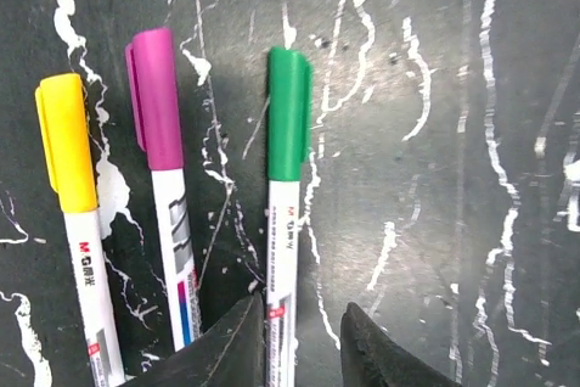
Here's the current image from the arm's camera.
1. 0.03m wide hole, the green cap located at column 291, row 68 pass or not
yep
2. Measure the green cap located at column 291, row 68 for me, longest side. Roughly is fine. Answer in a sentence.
The estimated length of the green cap located at column 291, row 68 is 0.04m.
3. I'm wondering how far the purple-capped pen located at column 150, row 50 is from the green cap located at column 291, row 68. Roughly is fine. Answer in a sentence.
The vector from the green cap located at column 291, row 68 to the purple-capped pen located at column 150, row 50 has a length of 0.04m.
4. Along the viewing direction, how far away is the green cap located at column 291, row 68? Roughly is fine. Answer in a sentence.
In camera coordinates, the green cap located at column 291, row 68 has a depth of 0.15m.
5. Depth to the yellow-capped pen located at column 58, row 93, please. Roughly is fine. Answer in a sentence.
From where the picture was taken, the yellow-capped pen located at column 58, row 93 is about 0.14m away.
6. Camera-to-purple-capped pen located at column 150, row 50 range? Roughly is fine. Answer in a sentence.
Measured from the camera, the purple-capped pen located at column 150, row 50 is 0.14m away.
